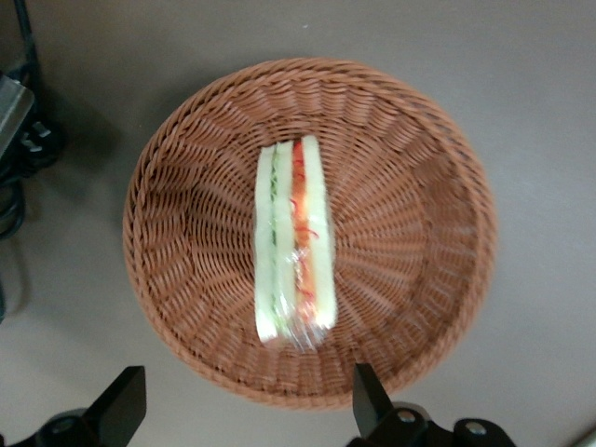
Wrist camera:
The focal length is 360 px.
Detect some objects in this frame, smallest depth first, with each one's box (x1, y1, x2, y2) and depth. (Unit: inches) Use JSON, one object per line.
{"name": "wrapped sandwich", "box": [254, 136, 337, 350], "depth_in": 8.7}
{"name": "brown wicker basket", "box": [124, 59, 496, 409], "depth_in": 12.2}

